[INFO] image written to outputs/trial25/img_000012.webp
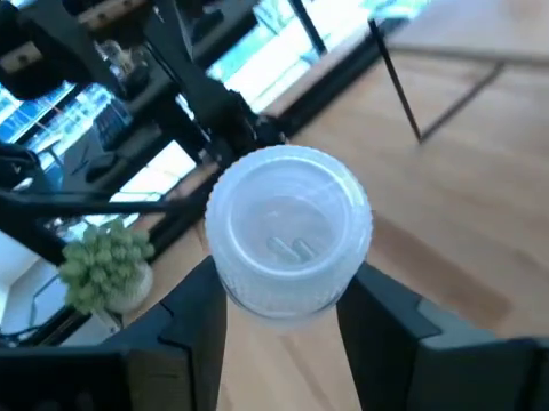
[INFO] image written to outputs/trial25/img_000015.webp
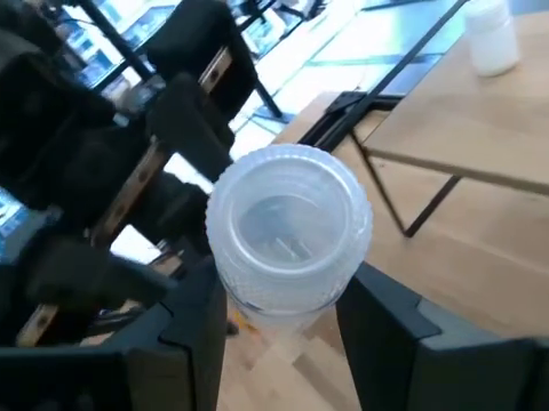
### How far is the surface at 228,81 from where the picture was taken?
About 17.9 centimeters

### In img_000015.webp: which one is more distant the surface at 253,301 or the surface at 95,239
The surface at 95,239

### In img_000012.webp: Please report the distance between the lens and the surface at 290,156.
About 7.9 centimeters

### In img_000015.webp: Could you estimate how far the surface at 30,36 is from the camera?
About 13.5 centimeters

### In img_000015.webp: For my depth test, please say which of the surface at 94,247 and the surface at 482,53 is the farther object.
The surface at 482,53

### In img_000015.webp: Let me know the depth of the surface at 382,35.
About 275.7 centimeters

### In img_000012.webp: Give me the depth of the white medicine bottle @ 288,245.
About 7.5 centimeters

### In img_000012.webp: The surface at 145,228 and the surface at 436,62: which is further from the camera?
The surface at 145,228

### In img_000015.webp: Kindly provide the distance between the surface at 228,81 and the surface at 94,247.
About 9.9 centimeters

